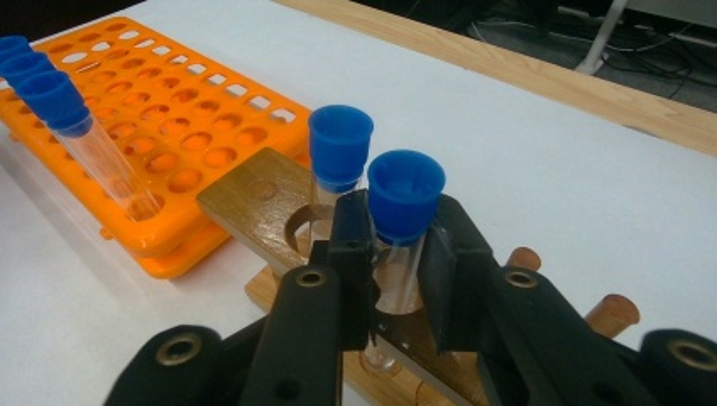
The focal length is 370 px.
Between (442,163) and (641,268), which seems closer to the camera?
(641,268)

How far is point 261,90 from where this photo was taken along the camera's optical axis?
0.782 ft

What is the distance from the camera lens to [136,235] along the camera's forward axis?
0.545 feet

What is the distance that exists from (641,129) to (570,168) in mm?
115

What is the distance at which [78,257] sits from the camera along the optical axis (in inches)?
8.49

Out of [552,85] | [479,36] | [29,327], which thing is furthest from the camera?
[479,36]

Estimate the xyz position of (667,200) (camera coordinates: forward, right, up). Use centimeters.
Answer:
(23.3, 19.7, 0.1)

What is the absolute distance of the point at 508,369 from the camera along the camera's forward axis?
0.223 feet

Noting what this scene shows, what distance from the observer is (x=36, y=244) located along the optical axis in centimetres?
22.2

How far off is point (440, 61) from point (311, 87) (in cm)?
12.5

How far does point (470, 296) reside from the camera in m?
0.076

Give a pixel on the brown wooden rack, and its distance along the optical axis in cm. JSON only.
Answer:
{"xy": [262, 203], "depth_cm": 12.7}

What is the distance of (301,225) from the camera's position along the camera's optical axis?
0.127 metres

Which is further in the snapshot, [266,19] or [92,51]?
[266,19]

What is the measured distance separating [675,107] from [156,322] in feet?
1.442

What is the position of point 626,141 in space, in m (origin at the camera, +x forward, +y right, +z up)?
(0.270, 0.199, 0.045)

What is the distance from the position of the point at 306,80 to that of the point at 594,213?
25.0 cm

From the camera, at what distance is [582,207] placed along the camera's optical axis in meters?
0.231
